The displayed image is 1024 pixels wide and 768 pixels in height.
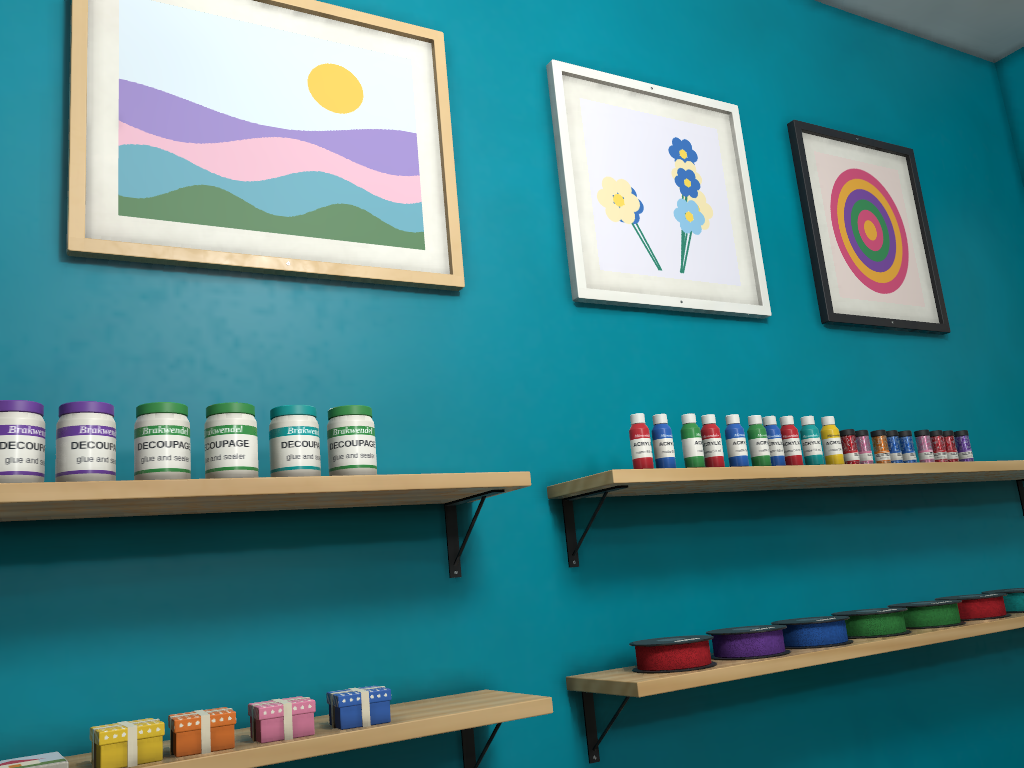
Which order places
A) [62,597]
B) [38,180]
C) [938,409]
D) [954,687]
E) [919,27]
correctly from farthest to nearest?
[919,27] > [938,409] > [954,687] > [38,180] > [62,597]

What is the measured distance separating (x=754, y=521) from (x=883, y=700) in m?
0.48

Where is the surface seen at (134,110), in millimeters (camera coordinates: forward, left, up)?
(1354, 571, 414)

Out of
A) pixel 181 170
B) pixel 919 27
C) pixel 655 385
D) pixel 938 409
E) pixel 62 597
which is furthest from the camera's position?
pixel 919 27

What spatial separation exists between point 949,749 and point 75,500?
71.38 inches

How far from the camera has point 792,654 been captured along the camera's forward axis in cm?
151.4

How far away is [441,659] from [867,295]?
4.454ft

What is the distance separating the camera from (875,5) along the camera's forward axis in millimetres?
2368

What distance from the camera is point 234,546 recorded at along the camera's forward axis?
1.29 m

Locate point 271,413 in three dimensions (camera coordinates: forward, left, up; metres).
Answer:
(1.207, 0.325, -0.040)

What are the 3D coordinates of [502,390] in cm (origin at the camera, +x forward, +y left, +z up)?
(157.4, 1.7, -1.1)

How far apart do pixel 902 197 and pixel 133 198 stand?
6.053ft

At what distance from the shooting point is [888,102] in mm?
2380

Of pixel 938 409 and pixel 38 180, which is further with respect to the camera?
pixel 938 409

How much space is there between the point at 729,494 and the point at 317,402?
0.85 meters

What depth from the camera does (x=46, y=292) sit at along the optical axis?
124.4 centimetres

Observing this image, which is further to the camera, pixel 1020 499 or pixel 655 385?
pixel 1020 499

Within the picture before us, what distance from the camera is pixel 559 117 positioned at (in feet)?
5.77

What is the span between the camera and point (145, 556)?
122.7 cm

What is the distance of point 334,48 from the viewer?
1.55 metres

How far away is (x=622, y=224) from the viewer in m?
1.79

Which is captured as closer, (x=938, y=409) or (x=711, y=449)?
(x=711, y=449)

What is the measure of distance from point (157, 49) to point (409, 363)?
62.7cm
